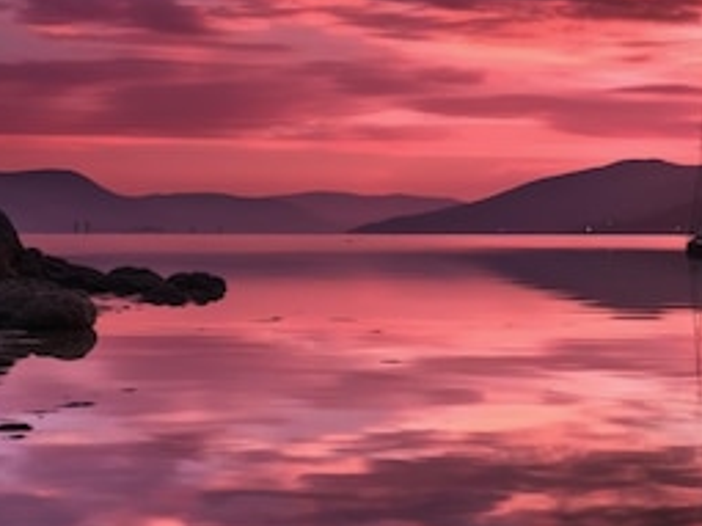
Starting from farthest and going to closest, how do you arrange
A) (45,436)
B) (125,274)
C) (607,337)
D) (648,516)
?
1. (125,274)
2. (607,337)
3. (45,436)
4. (648,516)

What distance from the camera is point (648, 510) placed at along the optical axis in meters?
14.9

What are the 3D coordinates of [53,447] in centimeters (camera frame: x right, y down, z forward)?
(-408, 256, 2035)

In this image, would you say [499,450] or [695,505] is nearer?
[695,505]

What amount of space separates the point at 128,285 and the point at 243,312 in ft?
54.1

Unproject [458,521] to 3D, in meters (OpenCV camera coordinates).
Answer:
(1.11, 2.69, 14.67)

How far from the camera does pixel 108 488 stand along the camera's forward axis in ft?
55.8

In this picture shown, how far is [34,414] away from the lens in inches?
946

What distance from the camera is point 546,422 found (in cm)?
2232

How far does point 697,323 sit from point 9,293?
22.0 metres

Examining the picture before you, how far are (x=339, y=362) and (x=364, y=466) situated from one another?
15763 millimetres

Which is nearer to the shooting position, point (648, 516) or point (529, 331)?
point (648, 516)

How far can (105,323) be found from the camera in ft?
160

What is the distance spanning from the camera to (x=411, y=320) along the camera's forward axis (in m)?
51.0

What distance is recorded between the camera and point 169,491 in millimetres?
16860

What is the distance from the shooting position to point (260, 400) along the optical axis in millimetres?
26257

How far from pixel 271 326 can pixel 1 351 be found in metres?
13.3

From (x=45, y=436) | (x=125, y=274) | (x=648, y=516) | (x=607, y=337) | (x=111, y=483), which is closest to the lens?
(x=648, y=516)

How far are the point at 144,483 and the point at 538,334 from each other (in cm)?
2627

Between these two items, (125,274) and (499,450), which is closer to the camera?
(499,450)

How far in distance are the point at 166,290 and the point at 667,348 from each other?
36.0m

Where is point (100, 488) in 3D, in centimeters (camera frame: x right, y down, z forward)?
(-289, 263, 1703)

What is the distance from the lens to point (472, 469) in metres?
18.0
